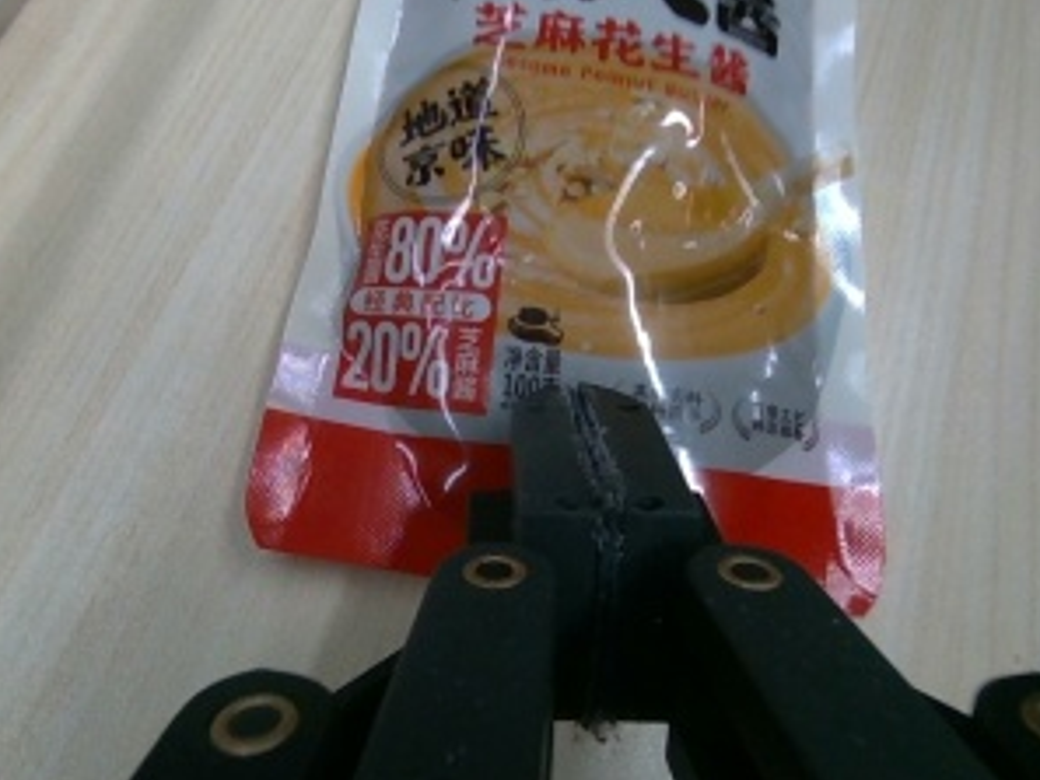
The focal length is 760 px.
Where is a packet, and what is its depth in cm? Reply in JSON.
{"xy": [586, 218], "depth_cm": 11.5}
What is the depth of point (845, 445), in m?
0.119
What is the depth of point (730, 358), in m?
0.115
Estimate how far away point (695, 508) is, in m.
0.074
